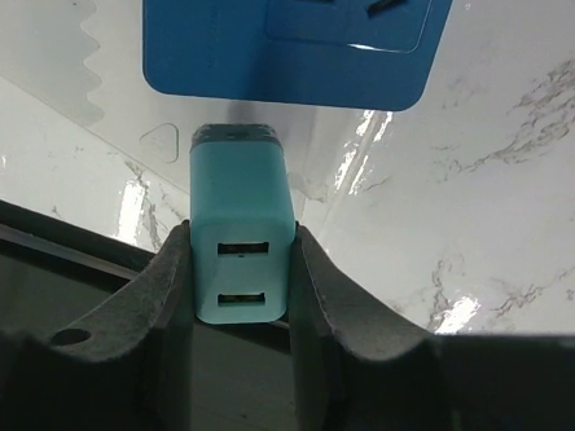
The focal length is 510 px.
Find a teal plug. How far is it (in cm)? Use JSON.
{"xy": [244, 225], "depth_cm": 12.2}
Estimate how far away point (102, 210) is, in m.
0.250
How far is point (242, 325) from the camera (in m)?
0.279
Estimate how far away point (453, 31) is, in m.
0.182
